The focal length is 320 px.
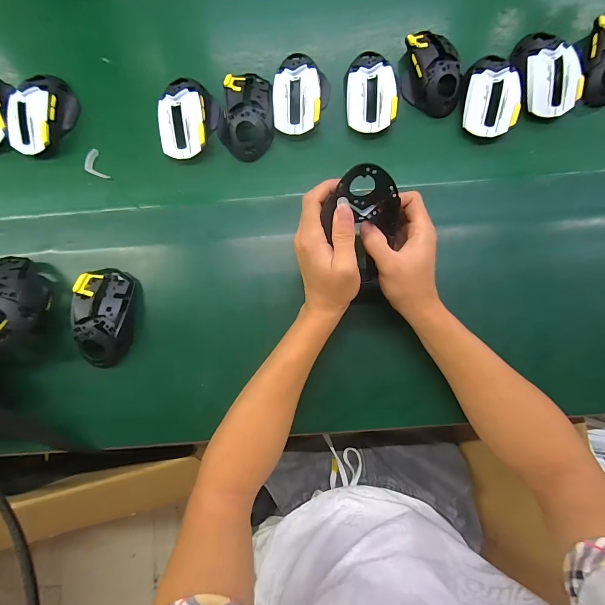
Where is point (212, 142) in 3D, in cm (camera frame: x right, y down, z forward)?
(-12.1, -21.5, 43.7)

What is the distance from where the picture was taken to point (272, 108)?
424 mm

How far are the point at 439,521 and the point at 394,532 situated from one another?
0.083 meters

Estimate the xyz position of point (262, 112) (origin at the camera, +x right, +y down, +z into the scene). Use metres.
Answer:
(-0.051, -0.244, 0.417)

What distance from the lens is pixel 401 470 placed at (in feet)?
1.603

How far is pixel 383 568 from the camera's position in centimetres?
33.3

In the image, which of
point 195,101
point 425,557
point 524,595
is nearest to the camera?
point 524,595

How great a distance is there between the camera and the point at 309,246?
1.029ft

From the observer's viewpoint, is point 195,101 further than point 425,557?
Yes

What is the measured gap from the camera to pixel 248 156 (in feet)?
1.402

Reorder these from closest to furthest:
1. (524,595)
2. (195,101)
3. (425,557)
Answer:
(524,595) → (425,557) → (195,101)

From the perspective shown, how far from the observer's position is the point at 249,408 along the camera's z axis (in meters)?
0.338

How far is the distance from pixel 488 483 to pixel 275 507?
0.327 meters

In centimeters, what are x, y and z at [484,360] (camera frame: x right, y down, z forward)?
(18.9, 6.0, 33.6)

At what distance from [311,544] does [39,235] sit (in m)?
0.522

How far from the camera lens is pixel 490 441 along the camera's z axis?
0.351 meters

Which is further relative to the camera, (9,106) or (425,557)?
(9,106)

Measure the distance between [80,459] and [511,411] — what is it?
709 millimetres

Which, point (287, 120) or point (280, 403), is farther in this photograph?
point (287, 120)

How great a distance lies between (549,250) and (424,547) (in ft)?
1.304

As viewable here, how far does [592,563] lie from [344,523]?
0.810 ft

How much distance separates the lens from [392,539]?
1.243 feet

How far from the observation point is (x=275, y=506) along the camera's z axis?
0.467 metres
